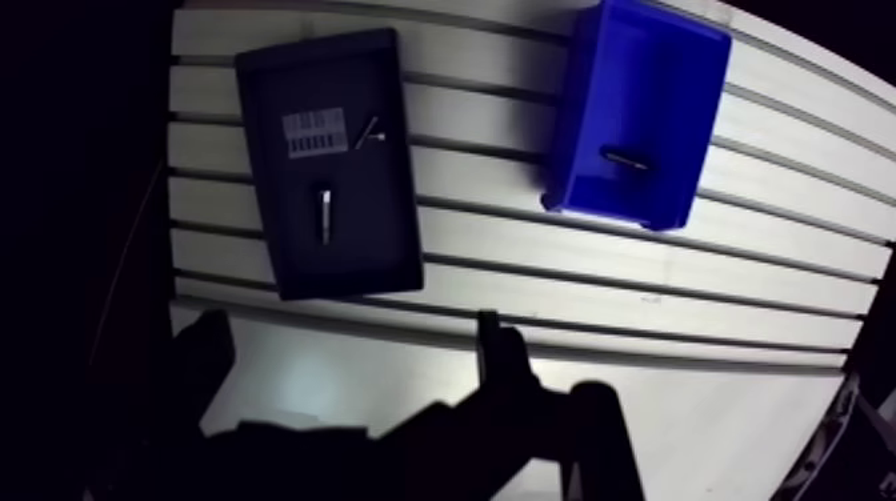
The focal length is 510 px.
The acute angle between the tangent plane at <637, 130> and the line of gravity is 88°.
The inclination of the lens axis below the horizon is 70°.
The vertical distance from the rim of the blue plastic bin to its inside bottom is 7.4 centimetres.
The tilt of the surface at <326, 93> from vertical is 89°.
